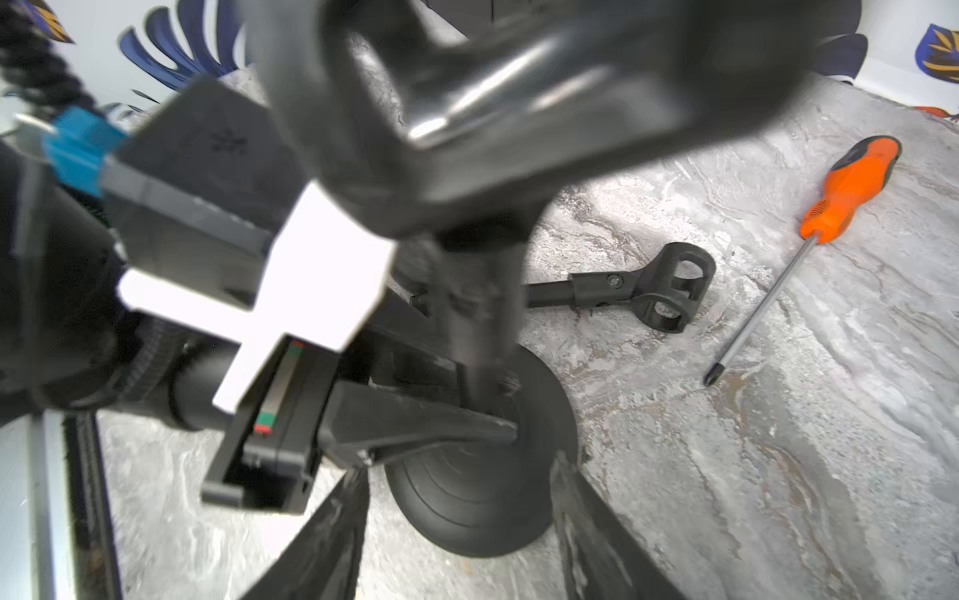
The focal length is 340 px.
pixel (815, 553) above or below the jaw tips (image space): below
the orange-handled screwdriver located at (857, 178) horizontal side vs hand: right
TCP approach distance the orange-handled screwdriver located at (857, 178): 20.3 cm
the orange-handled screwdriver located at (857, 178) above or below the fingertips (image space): above
